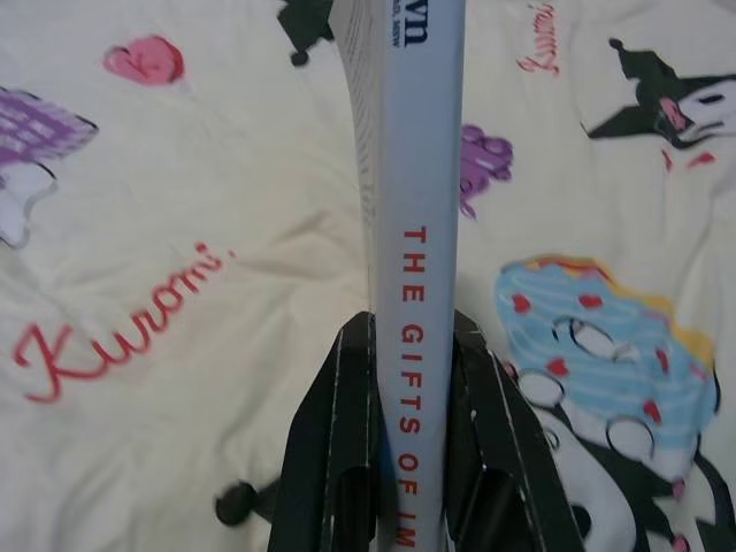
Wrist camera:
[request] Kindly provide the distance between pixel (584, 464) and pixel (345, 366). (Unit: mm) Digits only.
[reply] 216
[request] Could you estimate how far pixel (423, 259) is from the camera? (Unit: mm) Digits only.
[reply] 71
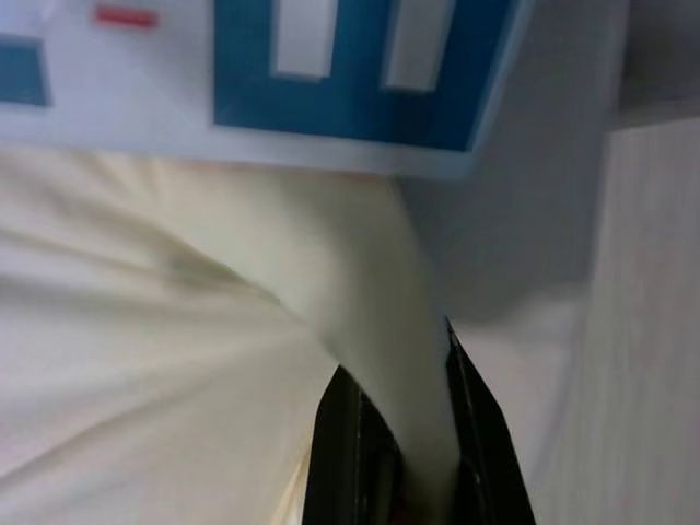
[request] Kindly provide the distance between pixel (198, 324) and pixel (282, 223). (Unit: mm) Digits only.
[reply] 49
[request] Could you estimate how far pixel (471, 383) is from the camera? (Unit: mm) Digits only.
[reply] 72
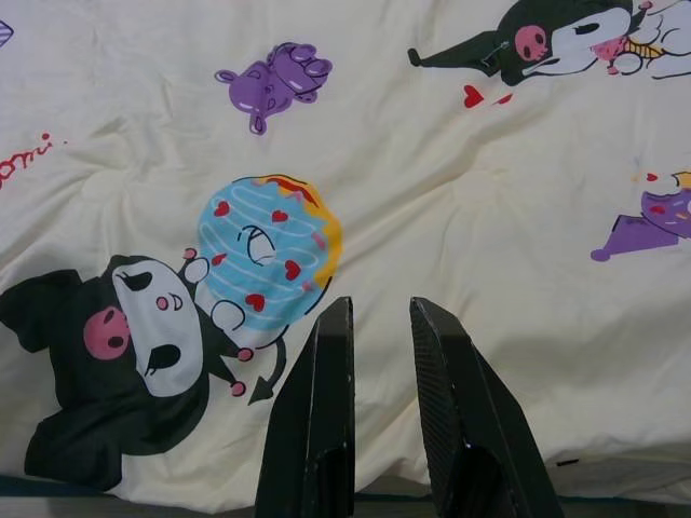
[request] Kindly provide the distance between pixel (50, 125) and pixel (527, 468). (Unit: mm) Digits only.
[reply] 504
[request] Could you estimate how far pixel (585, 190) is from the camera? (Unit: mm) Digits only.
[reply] 339
